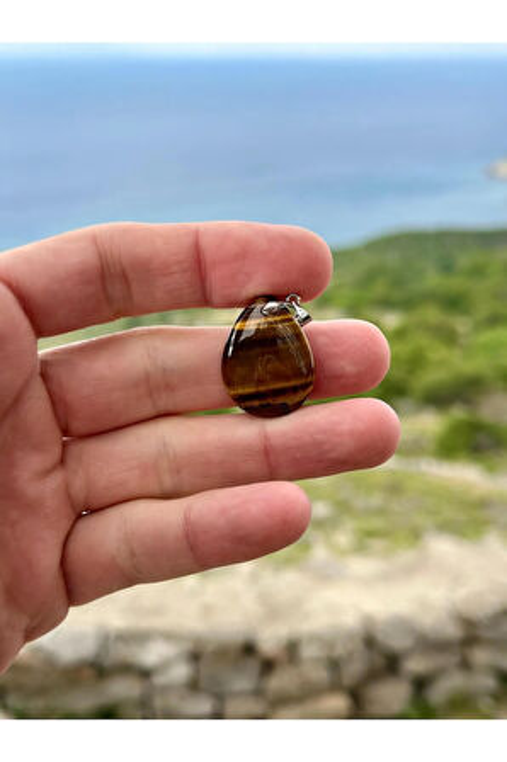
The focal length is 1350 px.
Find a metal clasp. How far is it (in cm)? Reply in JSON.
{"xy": [290, 305], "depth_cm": 30.0}
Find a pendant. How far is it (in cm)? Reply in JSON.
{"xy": [269, 358], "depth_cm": 29.9}
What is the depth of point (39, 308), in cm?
29.5
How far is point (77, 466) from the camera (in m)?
0.30
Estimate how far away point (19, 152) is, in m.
0.41
